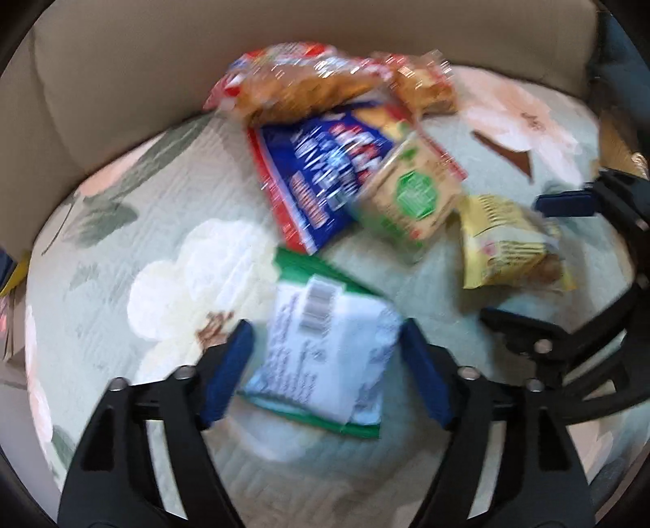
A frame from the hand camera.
Checking: how far is the spot at (291, 301) from my camera right now (centimetres)? A rough figure will do.
Around 11 cm

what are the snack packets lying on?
they're on a round, padded-looking seat or cushion covered with pale fabric.

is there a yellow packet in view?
yes, on the right

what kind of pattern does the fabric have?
a floral pattern with leaves

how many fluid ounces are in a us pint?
there are 16 us fluid ounces in a us pint.

